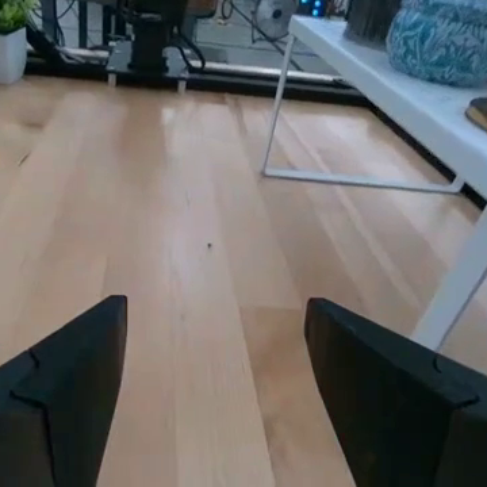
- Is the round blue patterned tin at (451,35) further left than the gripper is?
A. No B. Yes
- A.
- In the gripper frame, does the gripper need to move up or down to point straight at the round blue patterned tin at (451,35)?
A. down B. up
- B.
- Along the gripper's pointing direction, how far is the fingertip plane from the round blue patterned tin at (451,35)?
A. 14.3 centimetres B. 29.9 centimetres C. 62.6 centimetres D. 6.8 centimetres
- A.
